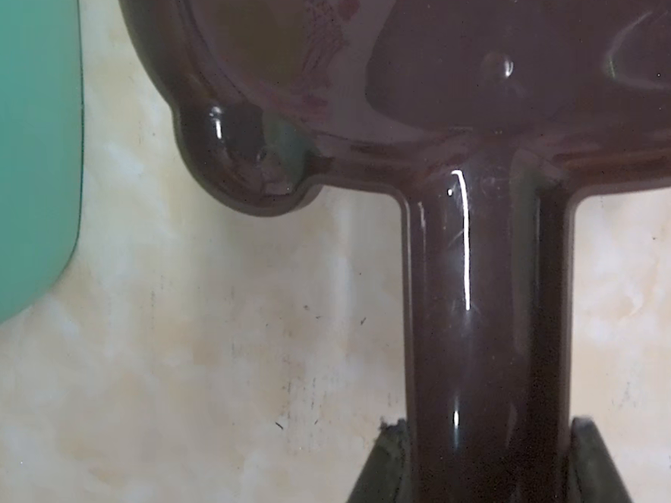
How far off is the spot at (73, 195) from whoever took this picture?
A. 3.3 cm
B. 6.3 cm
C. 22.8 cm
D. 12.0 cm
C
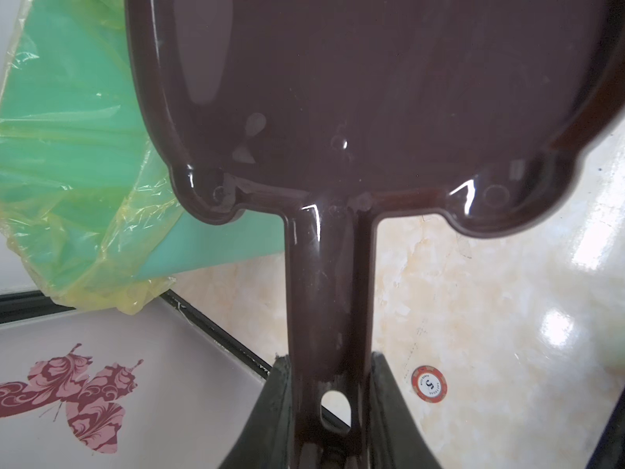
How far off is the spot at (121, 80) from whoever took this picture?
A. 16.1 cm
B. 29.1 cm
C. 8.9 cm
B
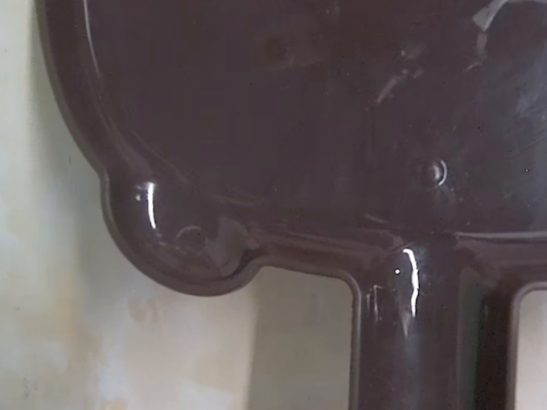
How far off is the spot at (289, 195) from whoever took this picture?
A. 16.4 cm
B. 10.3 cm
B
